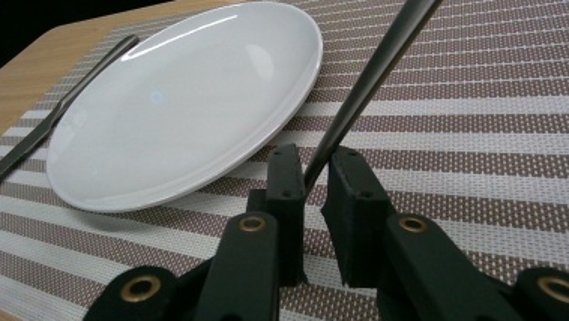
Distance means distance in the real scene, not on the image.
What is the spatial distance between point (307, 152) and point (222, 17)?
171 mm

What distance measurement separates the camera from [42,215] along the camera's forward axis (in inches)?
8.17

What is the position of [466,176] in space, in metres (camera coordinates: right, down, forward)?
(0.074, 0.006, 0.133)

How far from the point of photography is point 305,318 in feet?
0.389

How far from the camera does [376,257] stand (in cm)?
7.8

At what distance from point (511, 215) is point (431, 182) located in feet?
0.097

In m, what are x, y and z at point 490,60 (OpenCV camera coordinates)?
(0.107, -0.052, 0.167)

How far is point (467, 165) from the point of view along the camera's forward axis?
135 mm

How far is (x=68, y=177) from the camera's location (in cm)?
19.7

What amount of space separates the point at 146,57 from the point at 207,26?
0.196ft

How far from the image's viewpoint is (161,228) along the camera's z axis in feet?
0.550

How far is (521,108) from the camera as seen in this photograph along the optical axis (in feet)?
0.471

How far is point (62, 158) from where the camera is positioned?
0.700 feet

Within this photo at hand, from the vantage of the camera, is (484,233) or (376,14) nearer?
(484,233)

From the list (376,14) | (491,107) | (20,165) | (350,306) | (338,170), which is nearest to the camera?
(338,170)

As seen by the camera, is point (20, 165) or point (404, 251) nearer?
point (404, 251)

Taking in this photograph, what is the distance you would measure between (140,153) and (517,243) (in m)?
0.200

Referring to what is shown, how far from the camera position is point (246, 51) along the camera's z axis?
245 mm

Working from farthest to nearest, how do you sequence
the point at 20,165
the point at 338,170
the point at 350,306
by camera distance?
the point at 20,165, the point at 350,306, the point at 338,170

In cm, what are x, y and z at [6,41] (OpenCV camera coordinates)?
(-90.8, -39.0, 104.8)

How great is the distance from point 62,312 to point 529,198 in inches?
8.15

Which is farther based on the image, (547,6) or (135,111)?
(135,111)
